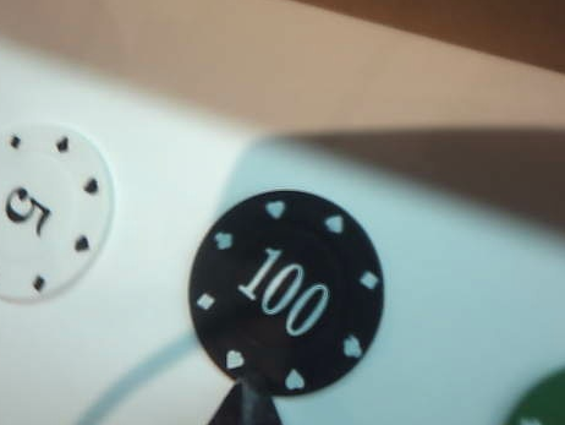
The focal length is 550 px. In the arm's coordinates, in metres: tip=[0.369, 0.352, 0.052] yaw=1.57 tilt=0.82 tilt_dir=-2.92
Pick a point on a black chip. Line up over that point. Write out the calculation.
Black chip: pixel (285, 293)
Going straight down, the gripper lands at: (270, 378)
Offset right in the image ≈ 0.003 m
Offset up in the image ≈ 0.015 m
Image right, in the arm's axes = (cos(yaw), sin(yaw)) = (cos(1.57), sin(1.57)) = (0.001, 1.000)
Image up, in the arm's axes = (-sin(yaw), cos(yaw)) = (-1.000, 0.001)
Move = offset right × image right + offset up × image up = 0.003 × (0.001, 1.000) + 0.015 × (-1.000, 0.001) = (-0.015, 0.003) m
New position = tip + move = (0.369, 0.352) + (-0.015, 0.003) = (0.354, 0.355) m
Length of the move = √((-0.015)² + 0.003²) = 0.015 m
Lined up before the move (within 0.02 m)? 0.015 < 0.02, so yes
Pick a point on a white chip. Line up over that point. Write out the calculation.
White chip: pixel (33, 214)
Going straight down, the gripper lands at: (270, 378)
Offset right in the image ≈ -0.055 m
Offset up in the image ≈ 0.032 m
Image right, in the arm's axes = (cos(yaw), sin(yaw)) = (cos(1.57), sin(1.57)) = (0.001, 1.000)
Image up, in the arm's axes = (-sin(yaw), cos(yaw)) = (-1.000, 0.001)
Move = offset right × image right + offset up × image up = -0.055 × (0.001, 1.000) + 0.032 × (-1.000, 0.001) = (-0.032, -0.055) m
New position = tip + move = (0.369, 0.352) + (-0.032, -0.055) = (0.337, 0.297) m
Length of the move = √((-0.032)² + (-0.055)²) = 0.064 m
Lined up before the move (within 0.02 m)? 0.064 ≥ 0.02, so no
